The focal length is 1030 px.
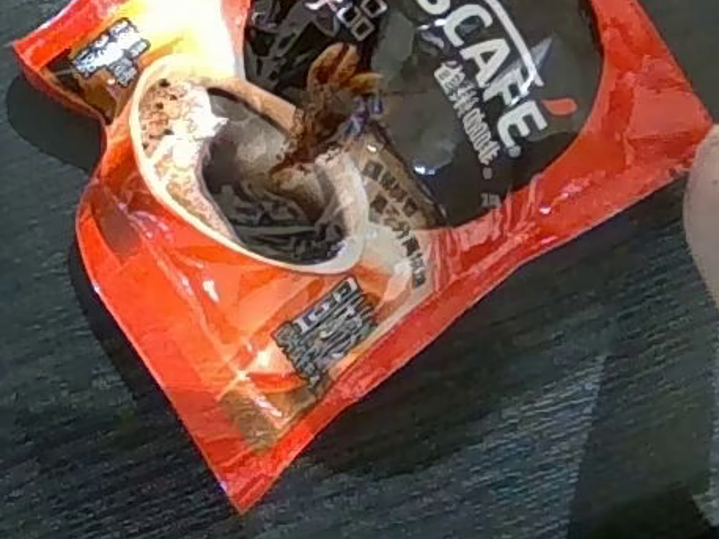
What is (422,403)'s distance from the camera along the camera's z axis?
148mm

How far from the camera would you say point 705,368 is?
0.152m

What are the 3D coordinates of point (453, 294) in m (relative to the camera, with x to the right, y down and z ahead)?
(0.012, 0.003, 0.137)

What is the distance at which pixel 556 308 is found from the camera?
14.8 centimetres

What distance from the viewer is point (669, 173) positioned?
140 millimetres

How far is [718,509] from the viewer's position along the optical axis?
0.518 feet

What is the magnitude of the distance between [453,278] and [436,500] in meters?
0.036

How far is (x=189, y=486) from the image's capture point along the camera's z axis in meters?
0.145

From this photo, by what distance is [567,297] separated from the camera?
5.81 inches

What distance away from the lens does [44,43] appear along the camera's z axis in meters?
0.126

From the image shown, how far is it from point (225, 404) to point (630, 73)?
0.222 ft

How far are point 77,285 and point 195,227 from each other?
0.91 inches

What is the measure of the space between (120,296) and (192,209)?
15mm

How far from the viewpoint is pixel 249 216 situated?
5.08 inches

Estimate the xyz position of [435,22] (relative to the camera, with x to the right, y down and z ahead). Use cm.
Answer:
(0.9, -3.1, 12.8)

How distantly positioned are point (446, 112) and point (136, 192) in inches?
1.59

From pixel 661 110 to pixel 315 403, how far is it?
5.9 centimetres

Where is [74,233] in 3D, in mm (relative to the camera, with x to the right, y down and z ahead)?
(-39, -5, 136)
